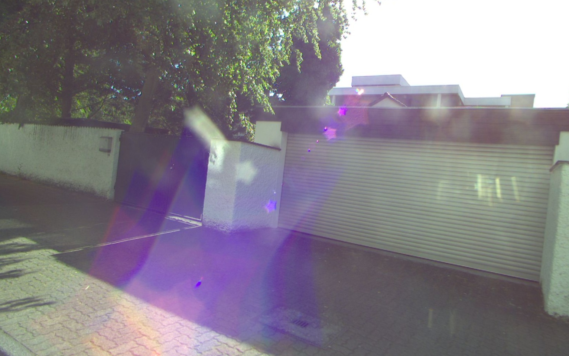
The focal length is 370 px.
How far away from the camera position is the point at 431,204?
7054mm

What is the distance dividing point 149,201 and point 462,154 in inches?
271

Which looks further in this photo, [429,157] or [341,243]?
[341,243]

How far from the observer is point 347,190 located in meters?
7.94

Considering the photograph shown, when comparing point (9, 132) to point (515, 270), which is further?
point (9, 132)

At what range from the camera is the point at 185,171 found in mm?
8202

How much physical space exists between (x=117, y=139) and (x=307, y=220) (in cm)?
532

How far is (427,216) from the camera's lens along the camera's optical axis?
7.07m

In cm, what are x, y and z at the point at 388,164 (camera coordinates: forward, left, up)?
(753, -215, 26)

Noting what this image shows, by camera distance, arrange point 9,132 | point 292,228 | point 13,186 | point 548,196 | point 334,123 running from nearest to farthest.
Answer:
point 548,196 → point 334,123 → point 292,228 → point 13,186 → point 9,132

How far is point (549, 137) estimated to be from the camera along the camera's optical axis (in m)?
5.82

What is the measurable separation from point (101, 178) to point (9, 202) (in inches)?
81.2

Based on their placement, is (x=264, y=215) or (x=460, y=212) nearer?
(x=460, y=212)

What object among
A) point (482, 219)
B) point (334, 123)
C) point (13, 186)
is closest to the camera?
point (482, 219)

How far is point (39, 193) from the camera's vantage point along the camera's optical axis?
9.78 m

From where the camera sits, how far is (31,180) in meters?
11.7

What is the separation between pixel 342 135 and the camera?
7715mm

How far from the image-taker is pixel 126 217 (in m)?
8.02

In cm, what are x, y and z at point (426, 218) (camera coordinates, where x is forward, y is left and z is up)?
(708, -276, -76)

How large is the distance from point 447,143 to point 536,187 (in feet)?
5.29

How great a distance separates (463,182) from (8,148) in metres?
14.2

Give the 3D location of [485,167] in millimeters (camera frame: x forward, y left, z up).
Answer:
(6588, -3646, 187)

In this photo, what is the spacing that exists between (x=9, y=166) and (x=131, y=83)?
5027 mm
